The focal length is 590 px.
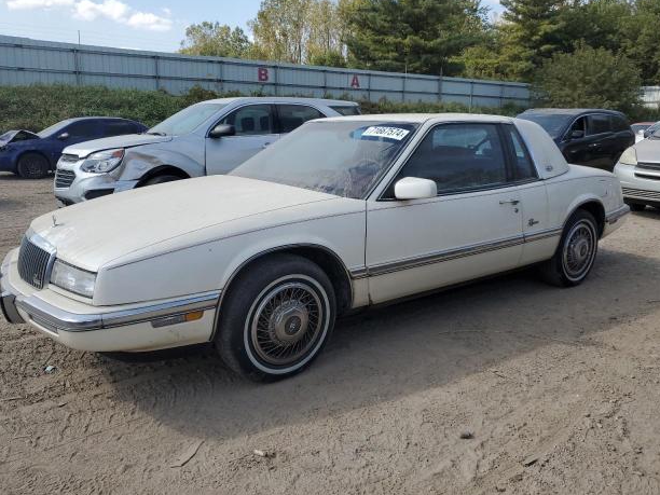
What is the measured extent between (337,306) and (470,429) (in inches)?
45.1

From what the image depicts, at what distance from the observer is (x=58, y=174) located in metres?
7.97

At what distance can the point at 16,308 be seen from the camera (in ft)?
10.6

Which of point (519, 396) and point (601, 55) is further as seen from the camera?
point (601, 55)

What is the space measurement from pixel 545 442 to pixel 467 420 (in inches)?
15.5

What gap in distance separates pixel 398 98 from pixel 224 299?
1194 inches

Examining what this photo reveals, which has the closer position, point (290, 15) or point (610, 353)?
point (610, 353)

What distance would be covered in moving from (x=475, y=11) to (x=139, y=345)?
58.7 meters

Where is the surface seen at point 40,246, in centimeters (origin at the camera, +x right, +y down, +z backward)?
(-167, -1, -337)

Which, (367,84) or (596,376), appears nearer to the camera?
(596,376)

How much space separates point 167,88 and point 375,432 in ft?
78.6

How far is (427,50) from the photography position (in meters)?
37.1

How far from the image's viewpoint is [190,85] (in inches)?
984

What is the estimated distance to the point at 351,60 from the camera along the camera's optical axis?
39755 mm

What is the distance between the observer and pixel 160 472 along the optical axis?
2.65 m

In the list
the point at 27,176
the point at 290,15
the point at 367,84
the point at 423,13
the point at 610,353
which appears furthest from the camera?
the point at 290,15

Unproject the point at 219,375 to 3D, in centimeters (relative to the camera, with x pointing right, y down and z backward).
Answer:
(-67, 78, -357)

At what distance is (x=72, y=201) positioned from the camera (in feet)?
24.0

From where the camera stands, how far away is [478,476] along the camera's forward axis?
266cm

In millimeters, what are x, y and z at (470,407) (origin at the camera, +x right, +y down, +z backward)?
(774, 878, -3233)

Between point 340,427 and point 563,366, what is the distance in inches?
63.6

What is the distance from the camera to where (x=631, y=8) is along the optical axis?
51653mm

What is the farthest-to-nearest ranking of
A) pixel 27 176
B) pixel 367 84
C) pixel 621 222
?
pixel 367 84, pixel 27 176, pixel 621 222
